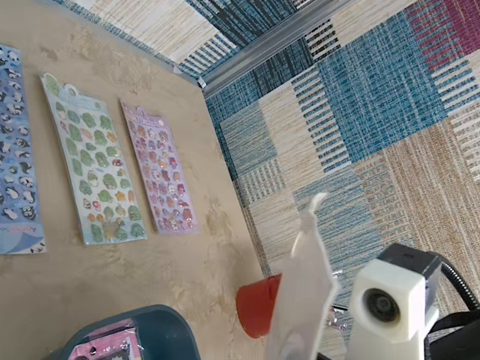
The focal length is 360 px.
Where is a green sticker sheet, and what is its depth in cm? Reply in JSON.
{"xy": [106, 199], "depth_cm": 43.7}
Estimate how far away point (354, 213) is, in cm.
72.5
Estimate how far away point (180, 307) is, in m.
0.492
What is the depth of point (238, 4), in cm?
64.4
